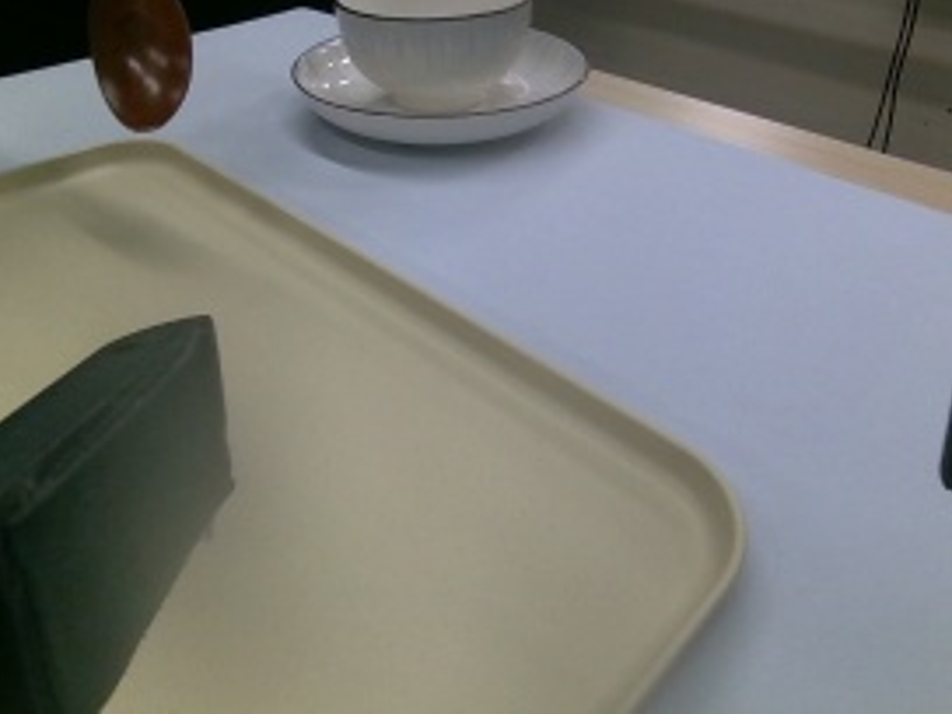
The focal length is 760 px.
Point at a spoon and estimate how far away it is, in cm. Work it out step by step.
Position in the image: (141, 40)
Endpoints: (92, 3), (180, 3)
Size in pixels = 180 - 92 = 88 px
True size ≈ 3.4 cm
Distance from the camera = focal length · true size / size in pixels = 760 · 3.4 / 88 = 29.4 cm
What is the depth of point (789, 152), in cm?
47.4
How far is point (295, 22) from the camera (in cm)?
62.8
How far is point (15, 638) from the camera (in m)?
0.057
